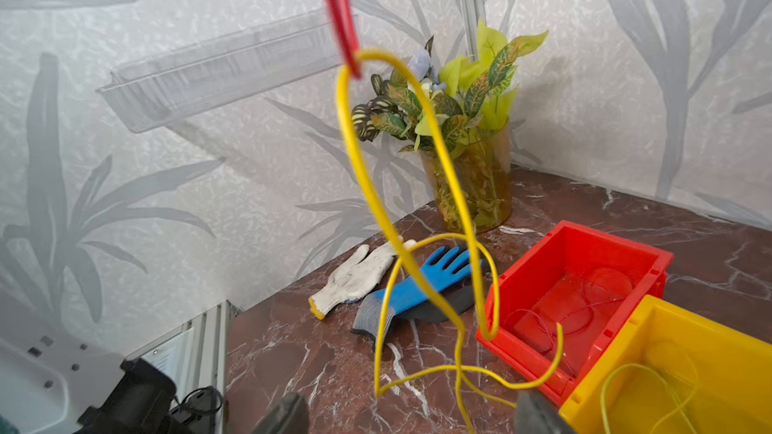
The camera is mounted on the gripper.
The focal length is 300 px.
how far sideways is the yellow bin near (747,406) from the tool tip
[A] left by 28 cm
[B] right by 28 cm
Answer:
[B] right by 28 cm
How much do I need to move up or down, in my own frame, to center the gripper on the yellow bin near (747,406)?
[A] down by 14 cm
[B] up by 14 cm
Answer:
[A] down by 14 cm
